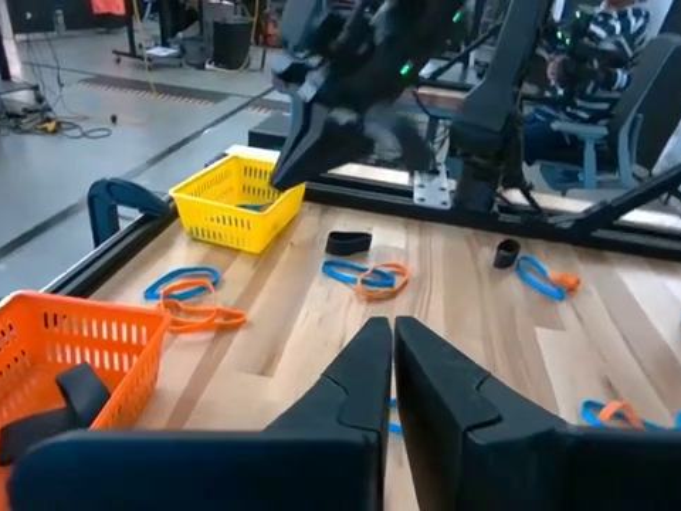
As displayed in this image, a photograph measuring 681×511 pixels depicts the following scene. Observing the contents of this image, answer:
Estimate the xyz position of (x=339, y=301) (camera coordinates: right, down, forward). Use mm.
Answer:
(0, 45, 446)

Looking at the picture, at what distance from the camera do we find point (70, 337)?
32.6 cm

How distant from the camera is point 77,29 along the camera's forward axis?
523.2 cm

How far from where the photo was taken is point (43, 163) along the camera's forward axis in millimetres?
2840

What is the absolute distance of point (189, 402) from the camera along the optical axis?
0.323 meters

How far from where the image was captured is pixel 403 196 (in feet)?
2.166

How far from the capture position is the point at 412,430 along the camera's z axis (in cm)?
8.5

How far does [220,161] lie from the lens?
58.5 cm

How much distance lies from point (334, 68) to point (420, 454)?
0.312m

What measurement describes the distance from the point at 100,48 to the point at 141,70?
2.185 feet

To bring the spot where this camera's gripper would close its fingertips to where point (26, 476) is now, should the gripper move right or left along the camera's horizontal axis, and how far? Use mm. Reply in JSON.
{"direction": "left", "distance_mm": 38}

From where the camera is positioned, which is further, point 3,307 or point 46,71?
point 46,71

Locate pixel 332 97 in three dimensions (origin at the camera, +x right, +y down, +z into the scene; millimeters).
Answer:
(-6, -120, 349)

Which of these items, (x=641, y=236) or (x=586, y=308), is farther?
(x=641, y=236)

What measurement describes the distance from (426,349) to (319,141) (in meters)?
0.294

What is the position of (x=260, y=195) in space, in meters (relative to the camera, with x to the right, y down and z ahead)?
(-0.107, -0.081, 0.621)

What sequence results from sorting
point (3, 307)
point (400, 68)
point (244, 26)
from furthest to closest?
point (244, 26) > point (400, 68) > point (3, 307)

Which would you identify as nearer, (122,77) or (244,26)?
(122,77)

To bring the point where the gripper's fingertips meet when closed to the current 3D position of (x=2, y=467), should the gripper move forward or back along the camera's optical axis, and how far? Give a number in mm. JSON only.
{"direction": "forward", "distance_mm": 158}

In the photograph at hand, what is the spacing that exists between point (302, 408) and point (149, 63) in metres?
6.124

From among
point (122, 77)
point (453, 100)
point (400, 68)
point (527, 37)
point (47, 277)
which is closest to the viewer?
point (400, 68)

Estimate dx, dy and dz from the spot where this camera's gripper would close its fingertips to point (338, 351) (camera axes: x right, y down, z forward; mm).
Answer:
(-15, 60, 276)

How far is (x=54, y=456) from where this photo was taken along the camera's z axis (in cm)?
3.5

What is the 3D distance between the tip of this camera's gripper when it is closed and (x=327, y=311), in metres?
0.324

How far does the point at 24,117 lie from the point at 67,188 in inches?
54.81

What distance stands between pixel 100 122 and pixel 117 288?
3.737 m

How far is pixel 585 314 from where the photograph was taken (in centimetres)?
46.6
